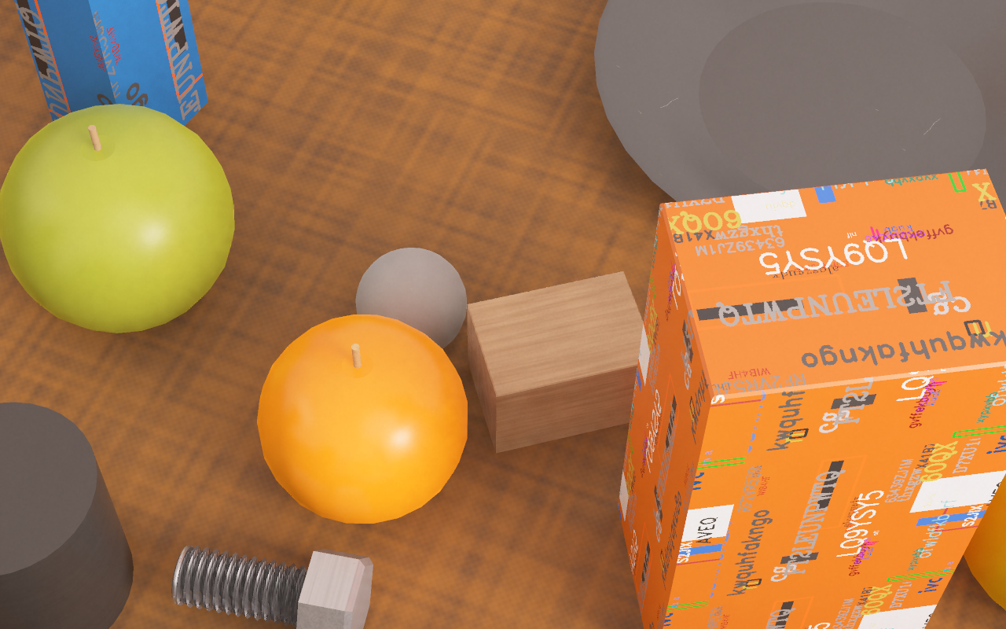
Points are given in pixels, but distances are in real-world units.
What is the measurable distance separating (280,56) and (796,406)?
353 mm

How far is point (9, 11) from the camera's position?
2.268 feet

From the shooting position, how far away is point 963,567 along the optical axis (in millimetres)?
542

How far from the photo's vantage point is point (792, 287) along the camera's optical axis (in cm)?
40.5

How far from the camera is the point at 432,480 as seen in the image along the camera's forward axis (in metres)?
0.519

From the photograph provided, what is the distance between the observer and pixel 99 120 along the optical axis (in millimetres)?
556

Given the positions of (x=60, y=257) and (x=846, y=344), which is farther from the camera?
(x=60, y=257)

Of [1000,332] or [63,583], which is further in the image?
[63,583]

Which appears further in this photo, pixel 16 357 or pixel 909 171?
pixel 909 171

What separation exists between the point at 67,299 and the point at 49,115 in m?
0.135

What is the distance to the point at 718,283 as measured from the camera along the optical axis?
406 millimetres

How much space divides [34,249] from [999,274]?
314 millimetres

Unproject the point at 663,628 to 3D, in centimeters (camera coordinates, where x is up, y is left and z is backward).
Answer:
(-9.5, -4.9, -49.1)

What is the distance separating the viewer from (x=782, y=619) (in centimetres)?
49.8

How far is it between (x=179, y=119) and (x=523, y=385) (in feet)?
0.663

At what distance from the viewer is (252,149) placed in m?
0.647

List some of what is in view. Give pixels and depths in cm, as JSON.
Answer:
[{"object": "block", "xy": [555, 360], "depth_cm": 54.4}, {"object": "ball", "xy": [415, 292], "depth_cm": 55.9}]

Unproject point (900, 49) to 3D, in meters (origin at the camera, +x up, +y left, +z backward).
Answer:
(0.111, -0.167, -0.678)
